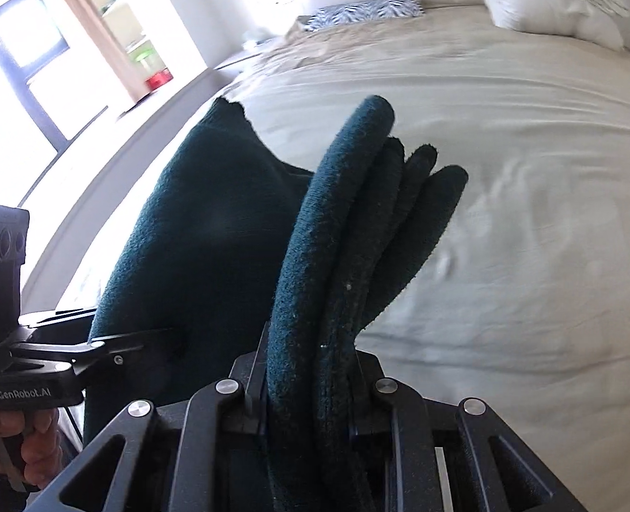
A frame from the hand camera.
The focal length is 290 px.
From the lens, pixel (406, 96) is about 22.6 in away.
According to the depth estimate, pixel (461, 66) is 23.9 in from the camera.
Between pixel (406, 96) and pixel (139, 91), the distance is 97.6 in.
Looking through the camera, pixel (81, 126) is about 70.7 in away.
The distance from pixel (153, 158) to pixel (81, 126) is 47.8 in.
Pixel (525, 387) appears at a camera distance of 8.7 in.
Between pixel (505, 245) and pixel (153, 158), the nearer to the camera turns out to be pixel (505, 245).
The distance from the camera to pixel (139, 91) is 76.6 in.
